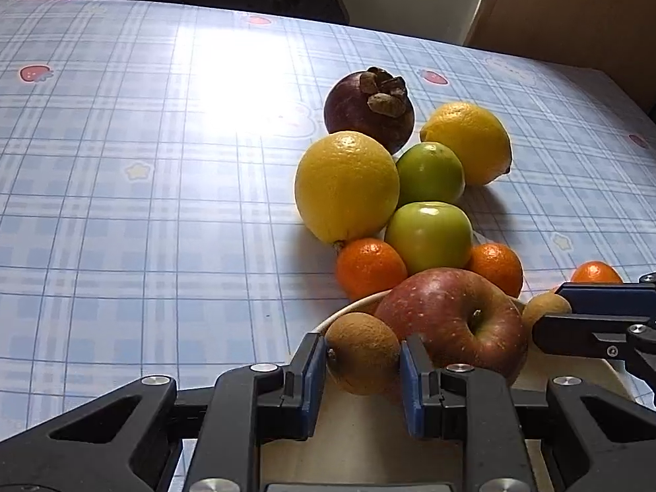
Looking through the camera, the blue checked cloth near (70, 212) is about 23.4 cm away.
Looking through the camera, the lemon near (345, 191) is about 24.1 cm away.
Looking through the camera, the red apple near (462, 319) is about 18.4 cm away.
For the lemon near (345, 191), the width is 5.4 cm.
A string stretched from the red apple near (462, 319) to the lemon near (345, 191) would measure 9.1 cm.
